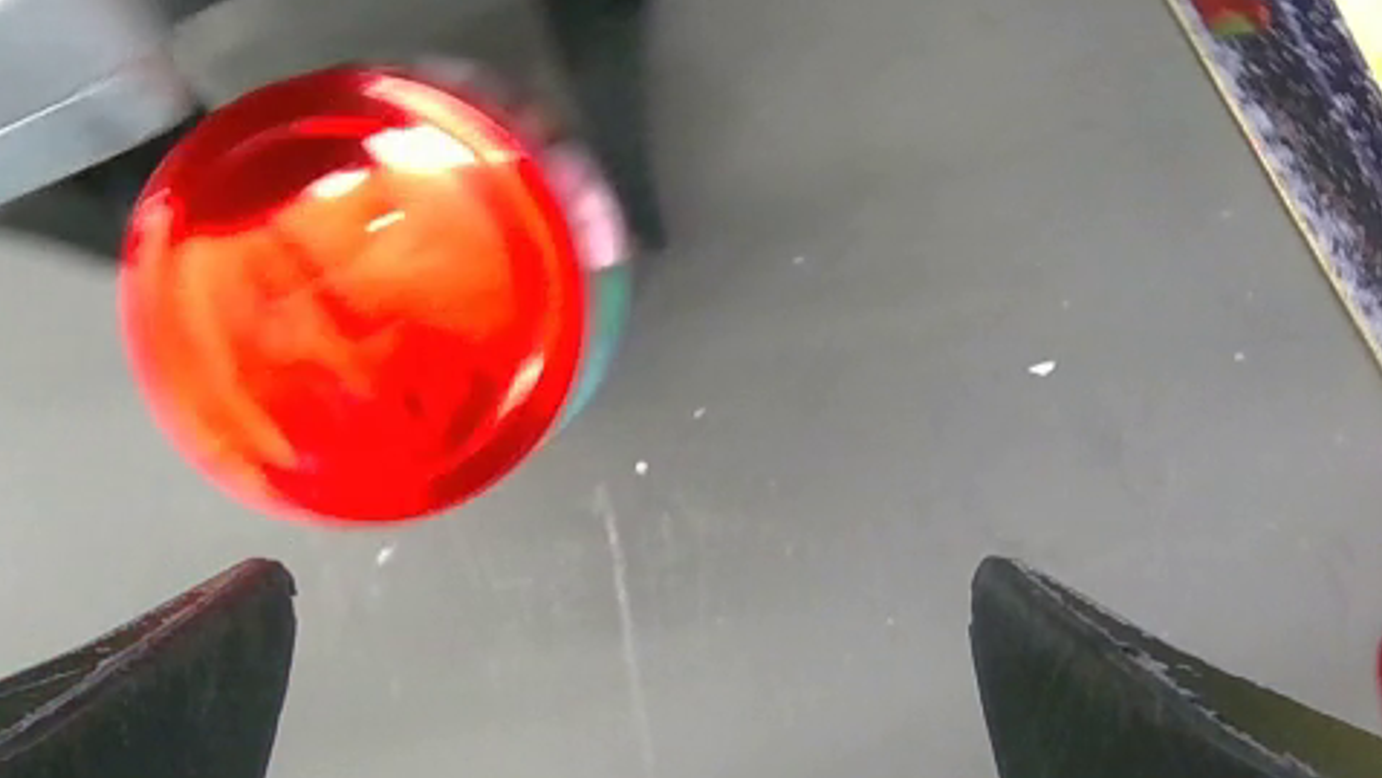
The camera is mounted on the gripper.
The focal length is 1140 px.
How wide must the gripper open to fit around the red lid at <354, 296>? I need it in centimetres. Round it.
6 centimetres
